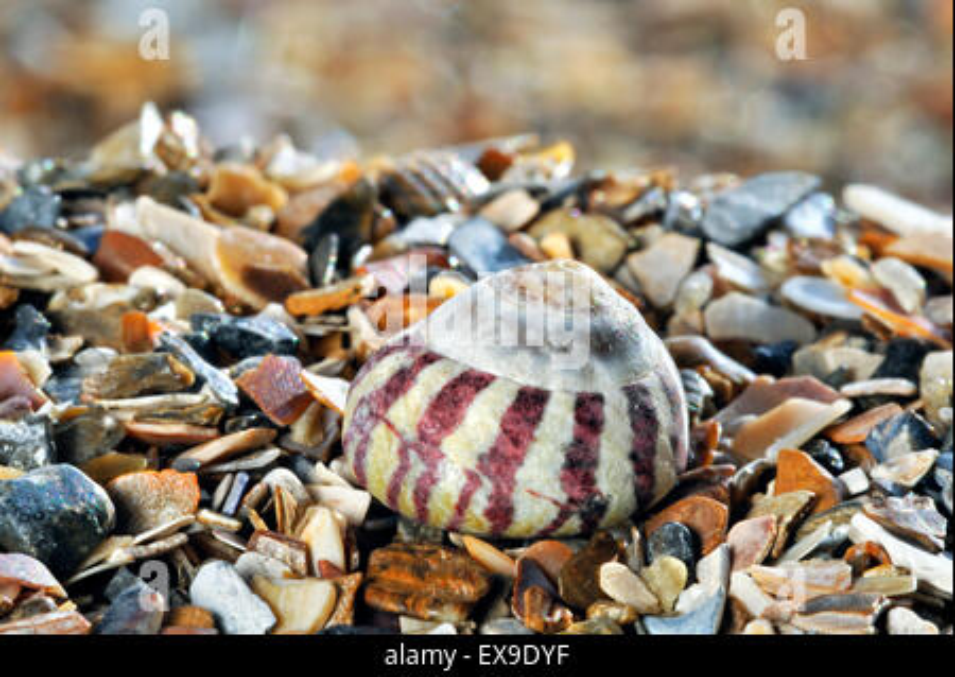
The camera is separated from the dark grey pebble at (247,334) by nine centimetres.
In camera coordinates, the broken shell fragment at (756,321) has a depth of ten centimetres.
